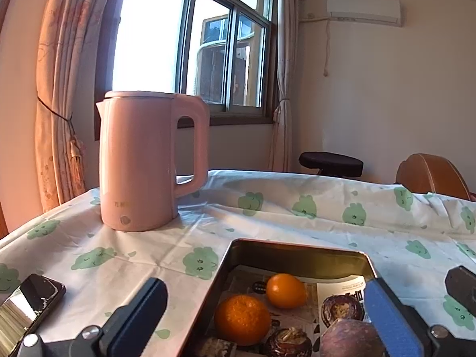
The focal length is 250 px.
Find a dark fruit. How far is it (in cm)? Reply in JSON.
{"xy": [288, 346], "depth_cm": 16.2}
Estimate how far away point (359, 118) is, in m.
2.273
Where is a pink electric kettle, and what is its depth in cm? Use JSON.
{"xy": [138, 188], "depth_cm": 33.4}
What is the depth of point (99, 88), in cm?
77.6
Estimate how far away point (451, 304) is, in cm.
22.2
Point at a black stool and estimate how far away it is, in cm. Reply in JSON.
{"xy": [335, 165], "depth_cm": 202.6}
